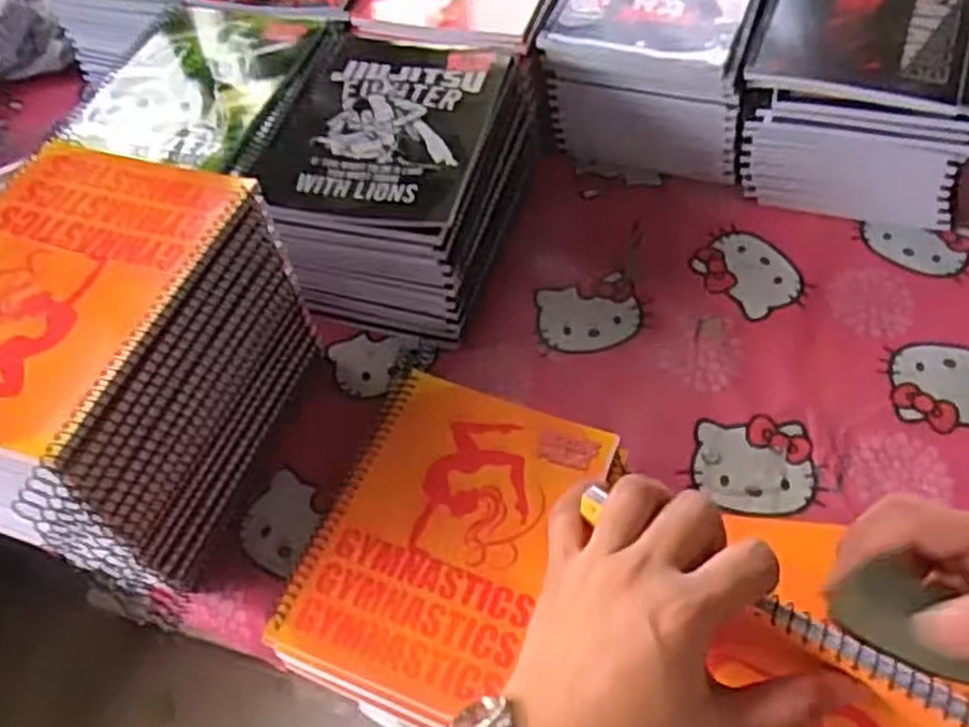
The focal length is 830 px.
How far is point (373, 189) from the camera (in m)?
0.592
